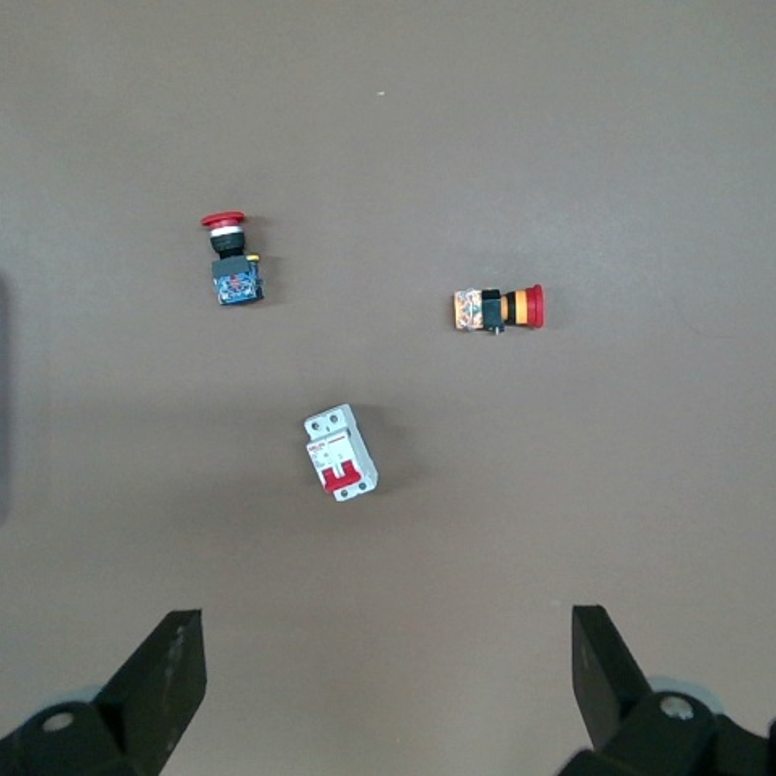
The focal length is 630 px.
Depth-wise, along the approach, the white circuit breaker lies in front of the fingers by 35.5 cm.
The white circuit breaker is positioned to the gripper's left.
